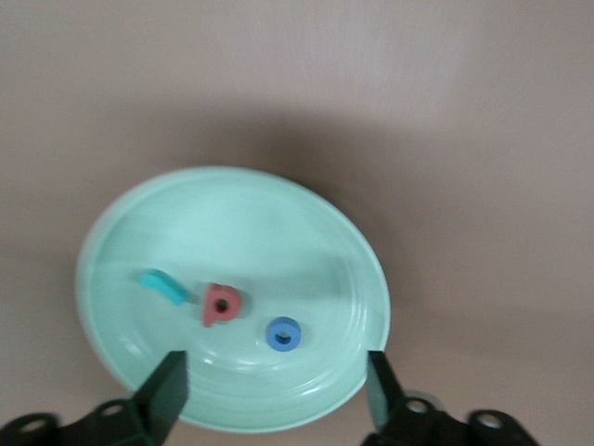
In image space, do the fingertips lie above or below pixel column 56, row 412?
above
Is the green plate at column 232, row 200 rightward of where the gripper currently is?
no
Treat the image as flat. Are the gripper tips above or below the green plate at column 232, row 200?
below
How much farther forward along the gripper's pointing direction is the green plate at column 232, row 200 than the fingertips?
~6.2 centimeters
